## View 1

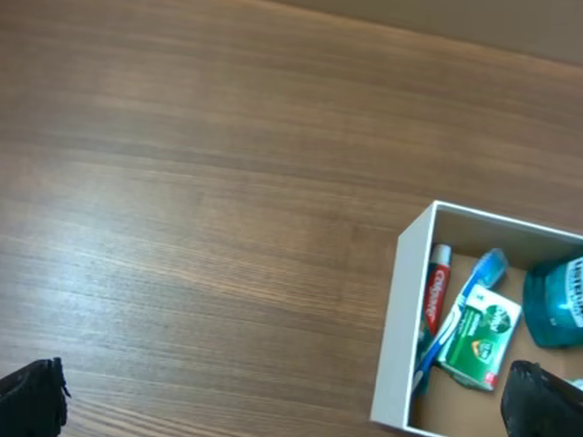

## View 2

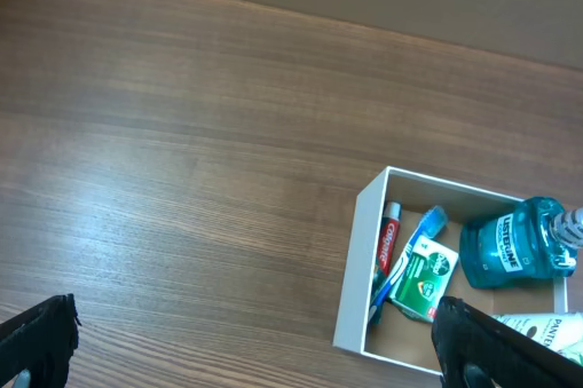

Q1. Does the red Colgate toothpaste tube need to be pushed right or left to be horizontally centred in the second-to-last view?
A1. left

